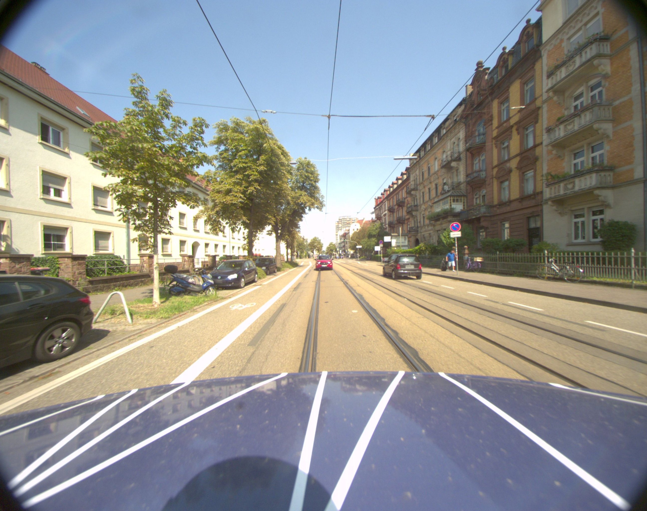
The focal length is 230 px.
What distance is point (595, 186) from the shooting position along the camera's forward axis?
42.6 feet

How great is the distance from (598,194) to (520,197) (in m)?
6.19

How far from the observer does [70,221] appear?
13.7 meters

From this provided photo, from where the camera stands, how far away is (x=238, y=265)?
14.6m

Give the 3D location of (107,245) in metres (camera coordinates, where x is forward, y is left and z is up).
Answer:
(16.23, 15.52, 0.90)

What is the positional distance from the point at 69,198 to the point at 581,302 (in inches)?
978

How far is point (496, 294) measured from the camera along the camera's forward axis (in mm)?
8689

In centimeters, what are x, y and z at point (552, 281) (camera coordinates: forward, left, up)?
(1045, -1046, -106)

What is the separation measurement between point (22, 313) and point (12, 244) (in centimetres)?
1338

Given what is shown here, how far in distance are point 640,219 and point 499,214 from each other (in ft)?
32.4

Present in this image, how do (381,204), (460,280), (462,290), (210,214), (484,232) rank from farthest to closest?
(381,204), (484,232), (210,214), (460,280), (462,290)

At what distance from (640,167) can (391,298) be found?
15892mm

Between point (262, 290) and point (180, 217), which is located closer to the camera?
point (262, 290)

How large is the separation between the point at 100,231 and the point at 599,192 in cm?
3127

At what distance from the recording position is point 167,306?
307 inches

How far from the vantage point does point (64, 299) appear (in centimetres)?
403

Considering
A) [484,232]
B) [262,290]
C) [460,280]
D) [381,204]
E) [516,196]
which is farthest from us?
[381,204]

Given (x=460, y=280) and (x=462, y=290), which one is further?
(x=460, y=280)

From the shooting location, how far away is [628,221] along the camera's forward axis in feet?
40.5

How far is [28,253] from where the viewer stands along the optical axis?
38.6 ft

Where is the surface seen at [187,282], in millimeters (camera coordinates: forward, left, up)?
(8790, 5324, -962)

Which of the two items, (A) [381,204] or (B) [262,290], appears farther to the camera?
(A) [381,204]

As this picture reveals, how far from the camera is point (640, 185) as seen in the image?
11871 millimetres
